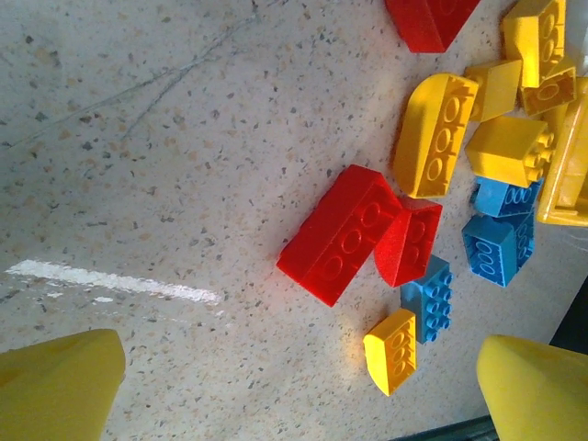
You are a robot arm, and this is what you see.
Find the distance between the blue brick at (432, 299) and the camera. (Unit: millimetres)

~254mm.

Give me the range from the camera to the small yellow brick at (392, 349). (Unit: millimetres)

~240mm.

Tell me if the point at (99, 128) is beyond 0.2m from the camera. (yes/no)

No.

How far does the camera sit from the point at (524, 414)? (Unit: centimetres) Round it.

~8cm.

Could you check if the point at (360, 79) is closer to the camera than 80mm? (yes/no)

No.

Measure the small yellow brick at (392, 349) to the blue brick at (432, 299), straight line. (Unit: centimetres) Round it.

~5cm.

